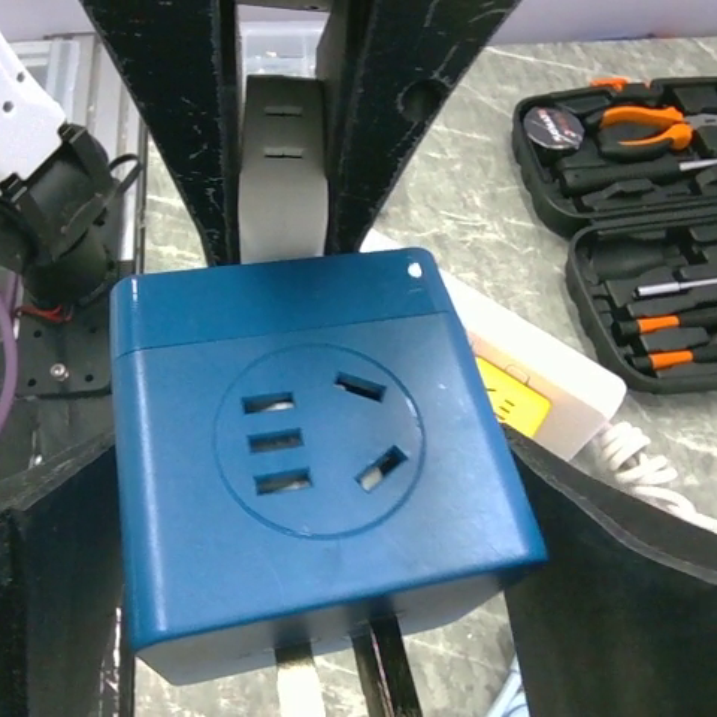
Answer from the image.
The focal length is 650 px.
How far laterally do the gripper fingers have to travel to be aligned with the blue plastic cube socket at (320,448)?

right 0.3 cm

